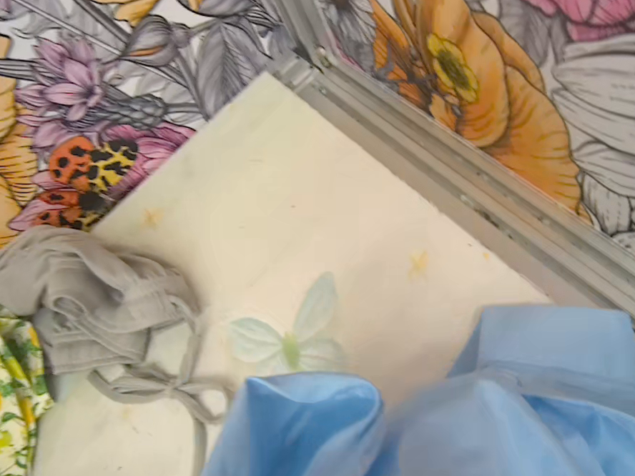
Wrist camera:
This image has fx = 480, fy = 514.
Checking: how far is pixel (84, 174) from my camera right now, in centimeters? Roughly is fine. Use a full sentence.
Pixel (84, 174) sits 57cm from the camera.

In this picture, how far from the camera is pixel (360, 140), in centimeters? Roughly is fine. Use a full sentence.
The distance from the camera to pixel (360, 140) is 48cm.

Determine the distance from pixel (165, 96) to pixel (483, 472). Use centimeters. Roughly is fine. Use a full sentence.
Pixel (165, 96) and pixel (483, 472) sit about 51cm from each other.

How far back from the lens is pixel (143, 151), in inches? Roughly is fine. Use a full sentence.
The estimated depth of pixel (143, 151) from the camera is 23in.

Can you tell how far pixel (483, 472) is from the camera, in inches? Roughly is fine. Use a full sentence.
Pixel (483, 472) lies at roughly 8in from the camera.

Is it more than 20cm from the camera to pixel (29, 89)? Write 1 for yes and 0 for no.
1

